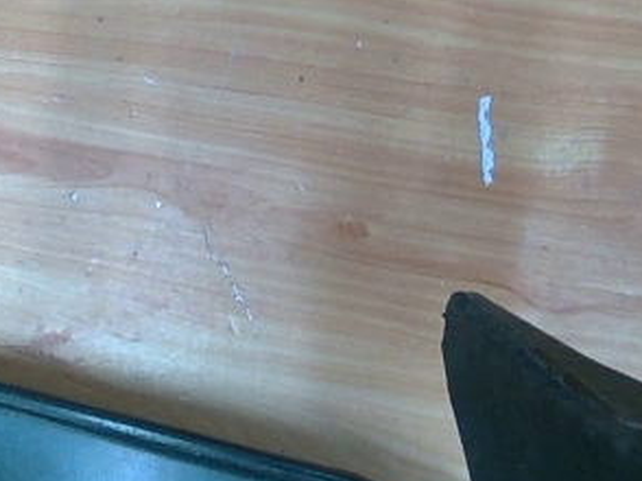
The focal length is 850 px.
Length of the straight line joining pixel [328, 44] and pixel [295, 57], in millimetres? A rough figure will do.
11

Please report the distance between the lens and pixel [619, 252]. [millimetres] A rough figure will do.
256

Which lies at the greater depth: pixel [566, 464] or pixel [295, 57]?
pixel [295, 57]

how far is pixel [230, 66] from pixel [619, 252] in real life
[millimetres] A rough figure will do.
129

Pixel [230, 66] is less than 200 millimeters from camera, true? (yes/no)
no

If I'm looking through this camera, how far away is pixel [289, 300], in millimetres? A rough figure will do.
269

